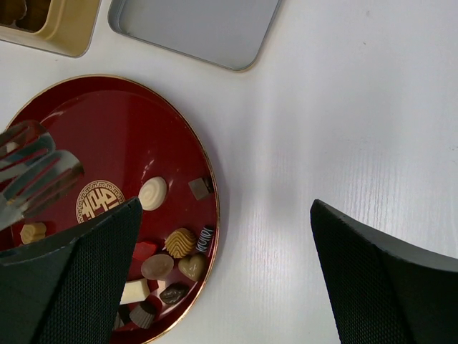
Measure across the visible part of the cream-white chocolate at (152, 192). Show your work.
True span ≈ 2.8 cm
Edges: (144, 184), (162, 202)
Span in the image = √((162 - 144)² + (202 - 184)²) = 25 px
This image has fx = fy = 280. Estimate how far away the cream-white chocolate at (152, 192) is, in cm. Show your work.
Distance = focal length · true span / span in the image = 280 · 2.8 / 25 = 31.4 cm
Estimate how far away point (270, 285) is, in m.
0.280
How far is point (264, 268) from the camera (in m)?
0.282
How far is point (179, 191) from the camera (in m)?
0.300
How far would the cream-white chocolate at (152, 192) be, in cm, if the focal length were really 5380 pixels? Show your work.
Distance = focal length · true span / span in the image = 5380 · 2.8 / 25 = 602.6 cm
